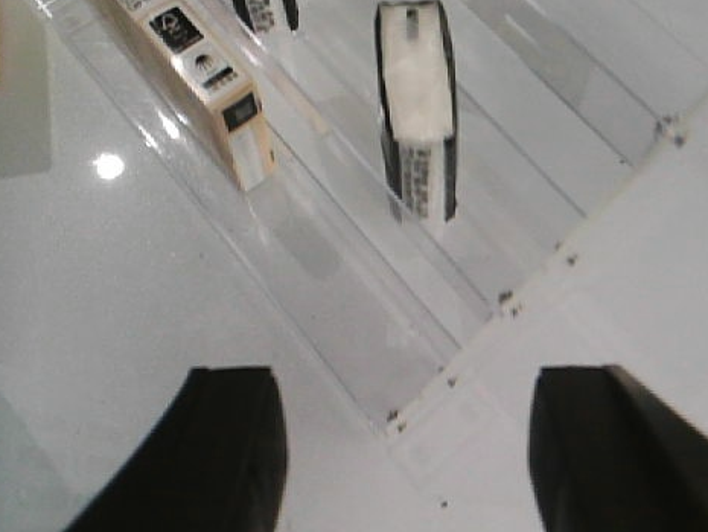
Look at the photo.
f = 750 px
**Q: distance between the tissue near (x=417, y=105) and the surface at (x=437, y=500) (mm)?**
193 mm

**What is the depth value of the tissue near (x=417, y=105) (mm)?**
244 mm

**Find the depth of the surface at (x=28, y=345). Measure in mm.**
376 mm

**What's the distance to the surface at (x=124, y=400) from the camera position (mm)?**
368 mm

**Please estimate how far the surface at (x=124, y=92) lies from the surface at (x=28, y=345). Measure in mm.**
144 mm

